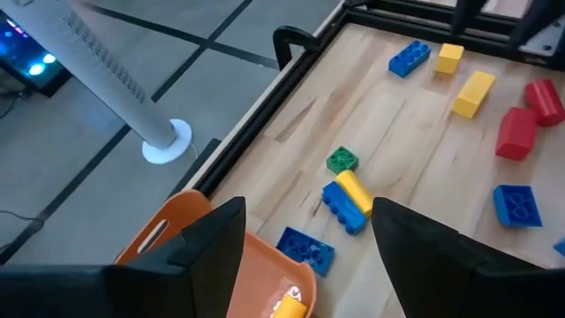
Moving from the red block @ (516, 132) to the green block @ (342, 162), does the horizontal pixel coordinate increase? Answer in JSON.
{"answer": "no"}

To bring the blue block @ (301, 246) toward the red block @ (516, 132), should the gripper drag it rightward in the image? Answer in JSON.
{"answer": "yes"}

